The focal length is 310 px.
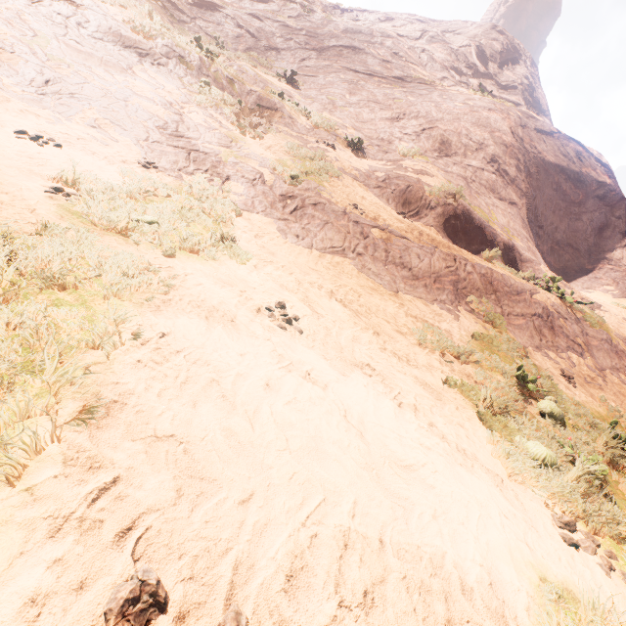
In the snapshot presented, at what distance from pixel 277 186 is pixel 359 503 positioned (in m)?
7.08

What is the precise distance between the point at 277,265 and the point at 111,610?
187 inches

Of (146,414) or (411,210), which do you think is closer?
(146,414)

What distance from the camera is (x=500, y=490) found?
2871 millimetres

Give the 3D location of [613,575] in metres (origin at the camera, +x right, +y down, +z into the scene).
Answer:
(2.43, 2.13, 2.53)

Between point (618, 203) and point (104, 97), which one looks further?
point (618, 203)

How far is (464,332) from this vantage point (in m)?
6.70

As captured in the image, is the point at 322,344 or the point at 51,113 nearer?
the point at 322,344

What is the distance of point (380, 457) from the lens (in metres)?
2.52

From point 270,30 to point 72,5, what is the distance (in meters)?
15.2

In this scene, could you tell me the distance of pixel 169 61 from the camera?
31.9 ft

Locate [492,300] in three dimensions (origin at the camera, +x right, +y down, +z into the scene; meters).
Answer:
(4.57, -0.31, 7.96)

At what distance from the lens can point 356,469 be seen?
7.48ft

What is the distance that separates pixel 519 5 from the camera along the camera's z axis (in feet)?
207

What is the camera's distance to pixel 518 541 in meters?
2.39

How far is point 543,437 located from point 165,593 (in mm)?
4639

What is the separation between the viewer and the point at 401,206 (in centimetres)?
1016

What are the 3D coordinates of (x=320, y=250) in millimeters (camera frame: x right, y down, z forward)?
(160, -1356, 6832)

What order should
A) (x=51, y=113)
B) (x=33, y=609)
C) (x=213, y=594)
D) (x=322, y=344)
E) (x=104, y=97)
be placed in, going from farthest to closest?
(x=104, y=97)
(x=51, y=113)
(x=322, y=344)
(x=213, y=594)
(x=33, y=609)

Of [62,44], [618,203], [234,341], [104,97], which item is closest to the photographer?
[234,341]

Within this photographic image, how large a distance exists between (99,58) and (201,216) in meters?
6.92

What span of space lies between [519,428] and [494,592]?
2.54 metres

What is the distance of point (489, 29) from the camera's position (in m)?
28.5
